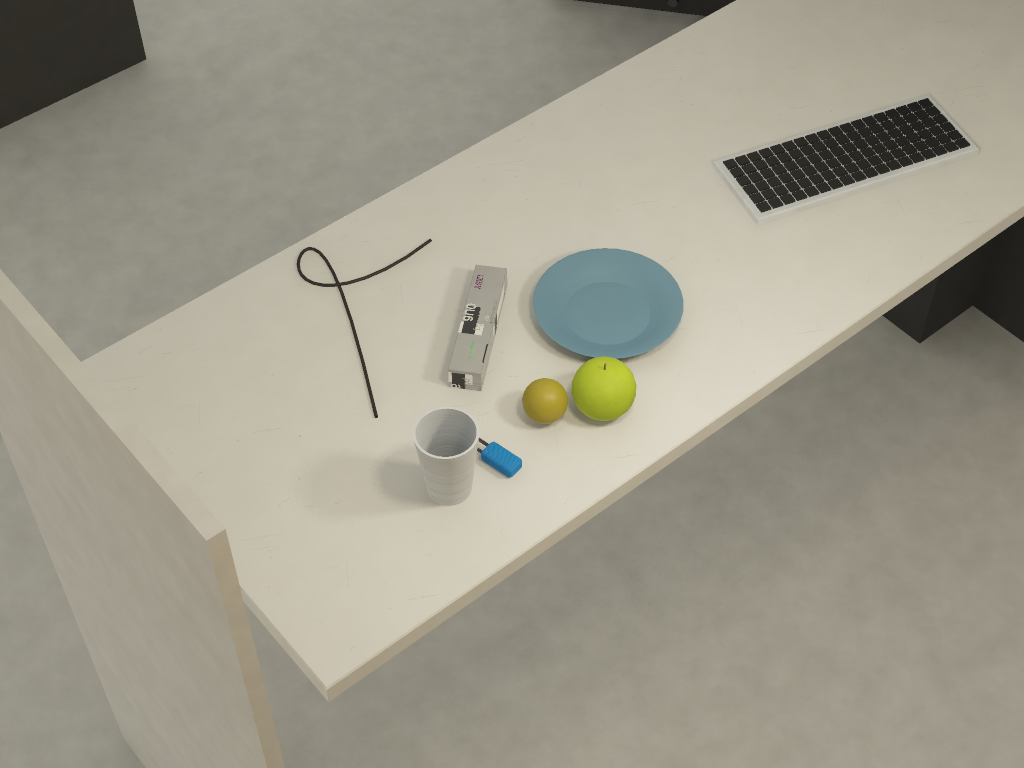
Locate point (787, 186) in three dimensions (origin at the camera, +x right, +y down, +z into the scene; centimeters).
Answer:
(38.4, -27.5, 224.8)

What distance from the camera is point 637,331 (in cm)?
209.3

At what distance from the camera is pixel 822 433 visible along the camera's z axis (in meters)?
3.106

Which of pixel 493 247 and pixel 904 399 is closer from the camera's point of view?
pixel 493 247

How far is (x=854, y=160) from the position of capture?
89.84 inches

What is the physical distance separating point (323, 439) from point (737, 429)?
1.309 meters

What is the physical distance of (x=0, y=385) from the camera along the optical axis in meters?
1.884

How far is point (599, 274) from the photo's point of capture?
2153mm

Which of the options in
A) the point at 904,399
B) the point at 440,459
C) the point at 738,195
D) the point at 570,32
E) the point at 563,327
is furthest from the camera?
the point at 570,32

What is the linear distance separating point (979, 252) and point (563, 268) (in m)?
1.327

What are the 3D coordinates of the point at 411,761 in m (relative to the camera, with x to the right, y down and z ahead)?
(-0.166, 0.624, 2.669)

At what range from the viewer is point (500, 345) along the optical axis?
6.838 feet

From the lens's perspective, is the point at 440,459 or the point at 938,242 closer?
the point at 440,459

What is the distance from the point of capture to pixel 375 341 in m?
2.090

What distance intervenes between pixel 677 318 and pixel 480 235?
12.32 inches

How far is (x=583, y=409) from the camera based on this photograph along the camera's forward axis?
77.62 inches

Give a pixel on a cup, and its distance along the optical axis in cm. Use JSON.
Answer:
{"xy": [447, 441], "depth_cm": 191.7}

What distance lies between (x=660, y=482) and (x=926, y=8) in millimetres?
995
